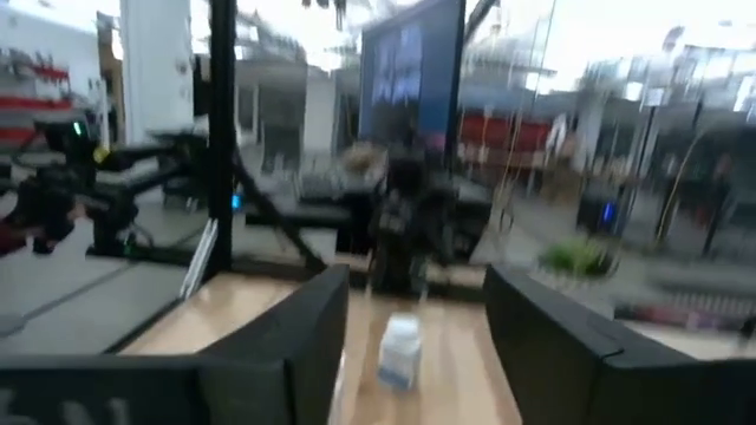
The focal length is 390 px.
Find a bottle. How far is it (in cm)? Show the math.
Location: (399, 342)
Endpoints: (380, 350), (419, 353)
Size in pixels = sqrt((419 - 380)**2 + (353 - 350)**2) = 39 px
Physical size ~ 5.0 cm
Depth = focal length * physical size / size in pixels = 390 * 5.0 / 39 = 50.0 cm
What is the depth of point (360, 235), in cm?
117.5
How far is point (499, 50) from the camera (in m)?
3.776
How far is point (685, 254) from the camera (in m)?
3.671
